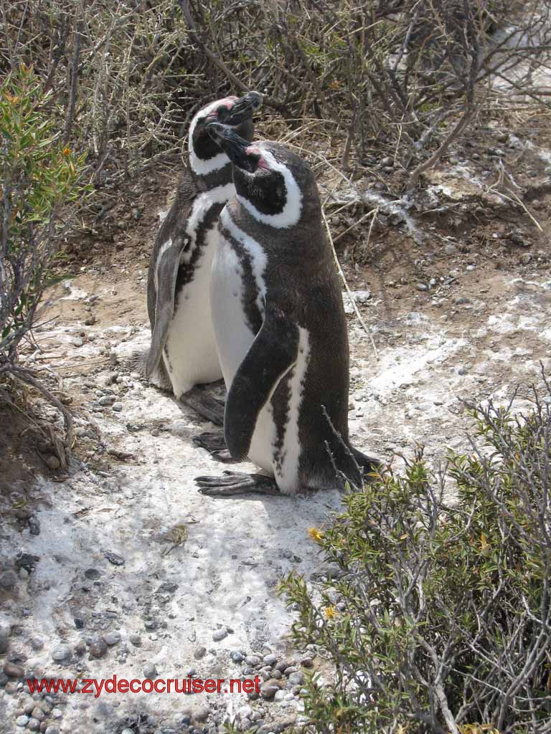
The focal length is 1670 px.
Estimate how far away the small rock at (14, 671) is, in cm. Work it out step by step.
Opposite edges: (2, 670), (24, 670)
Real span: about 5.6 cm
Span in pixels = 24 - 2 = 22 px
Distance = focal length * real span / span in pixels = 1670 * 5.6 / 22 = 425.1 cm
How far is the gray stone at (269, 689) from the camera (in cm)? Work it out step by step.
Opposite edges: (270, 679), (270, 700)
Real span: about 5.6 cm
Span in pixels = 700 - 679 = 21 px
Distance = focal length * real span / span in pixels = 1670 * 5.6 / 21 = 445.3 cm
